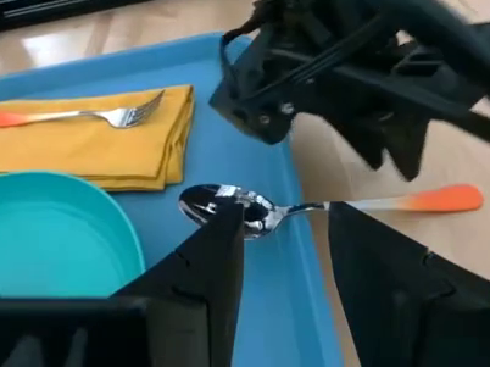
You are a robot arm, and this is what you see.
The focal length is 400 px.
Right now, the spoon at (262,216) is 137 mm from the gripper tips.
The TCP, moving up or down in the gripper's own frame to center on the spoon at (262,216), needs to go 68 mm down.
